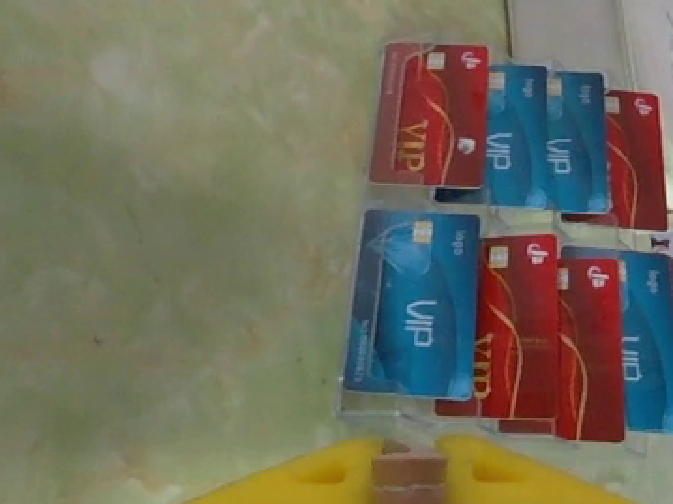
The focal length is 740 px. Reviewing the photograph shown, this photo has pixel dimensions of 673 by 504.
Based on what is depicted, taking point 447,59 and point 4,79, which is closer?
point 4,79

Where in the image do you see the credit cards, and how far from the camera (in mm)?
[512, 246], 343 mm

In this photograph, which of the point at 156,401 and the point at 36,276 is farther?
the point at 156,401

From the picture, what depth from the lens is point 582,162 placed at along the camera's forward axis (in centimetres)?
36.4

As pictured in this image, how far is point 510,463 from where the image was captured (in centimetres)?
8.0

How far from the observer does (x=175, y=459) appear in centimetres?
25.0

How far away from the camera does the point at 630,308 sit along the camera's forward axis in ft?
1.11

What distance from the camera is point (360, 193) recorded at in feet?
1.16

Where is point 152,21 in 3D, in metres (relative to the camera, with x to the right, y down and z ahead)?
(-0.066, -0.084, 0.269)

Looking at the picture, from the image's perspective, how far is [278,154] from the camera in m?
0.31

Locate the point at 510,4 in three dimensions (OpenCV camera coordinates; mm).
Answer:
(131, -185, 532)

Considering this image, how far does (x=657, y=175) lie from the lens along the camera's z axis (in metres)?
0.37

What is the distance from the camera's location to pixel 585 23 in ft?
1.60

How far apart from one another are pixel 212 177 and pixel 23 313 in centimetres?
8.8

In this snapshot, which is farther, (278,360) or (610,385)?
(610,385)

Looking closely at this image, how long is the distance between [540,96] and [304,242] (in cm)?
15.3

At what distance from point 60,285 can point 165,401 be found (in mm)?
52

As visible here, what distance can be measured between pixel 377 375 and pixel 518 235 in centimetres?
9.6
